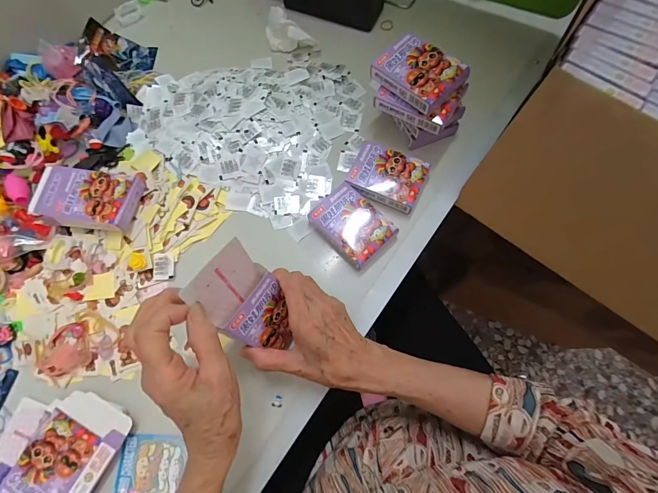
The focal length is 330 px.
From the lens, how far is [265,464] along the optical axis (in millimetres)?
342

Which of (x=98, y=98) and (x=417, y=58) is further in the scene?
(x=98, y=98)

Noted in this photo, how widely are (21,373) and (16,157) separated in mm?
282

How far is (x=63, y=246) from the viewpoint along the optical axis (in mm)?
411

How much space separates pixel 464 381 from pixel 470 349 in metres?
0.229

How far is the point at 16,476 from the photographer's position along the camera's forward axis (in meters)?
0.335

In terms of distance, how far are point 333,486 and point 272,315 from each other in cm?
20.0

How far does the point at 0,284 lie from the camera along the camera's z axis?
40.7 cm

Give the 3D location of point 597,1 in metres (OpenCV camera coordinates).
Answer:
(0.309, -0.282, 0.384)

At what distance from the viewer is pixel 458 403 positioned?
320mm

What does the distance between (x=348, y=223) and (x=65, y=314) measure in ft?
1.156

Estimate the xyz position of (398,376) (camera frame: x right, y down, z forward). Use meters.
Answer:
(0.067, 0.126, 0.322)

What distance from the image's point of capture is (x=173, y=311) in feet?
0.842

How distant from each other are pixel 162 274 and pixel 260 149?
0.650ft

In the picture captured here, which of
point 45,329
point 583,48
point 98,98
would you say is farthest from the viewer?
point 98,98

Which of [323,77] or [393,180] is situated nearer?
[393,180]

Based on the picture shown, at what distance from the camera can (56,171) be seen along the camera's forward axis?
0.413 metres

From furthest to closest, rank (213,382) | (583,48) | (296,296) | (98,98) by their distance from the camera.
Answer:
1. (98,98)
2. (583,48)
3. (296,296)
4. (213,382)

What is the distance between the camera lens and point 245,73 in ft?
1.544

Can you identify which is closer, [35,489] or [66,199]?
[35,489]

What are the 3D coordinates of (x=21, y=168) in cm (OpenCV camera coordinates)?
(-41.3, -10.5, 44.8)

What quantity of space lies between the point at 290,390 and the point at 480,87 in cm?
52.4

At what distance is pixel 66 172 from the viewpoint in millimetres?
413
